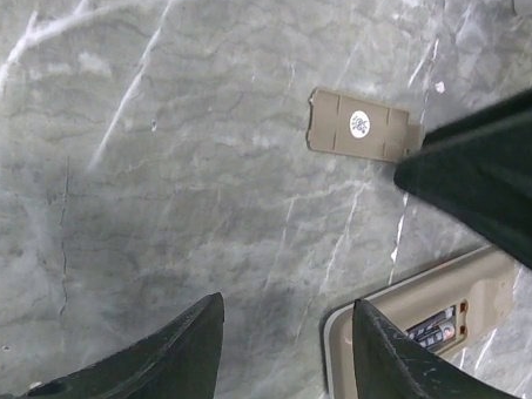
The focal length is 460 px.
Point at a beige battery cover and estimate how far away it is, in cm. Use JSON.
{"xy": [350, 126], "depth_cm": 19.4}
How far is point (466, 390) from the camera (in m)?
0.077
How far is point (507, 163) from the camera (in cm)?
16.3
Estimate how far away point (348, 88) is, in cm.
19.0
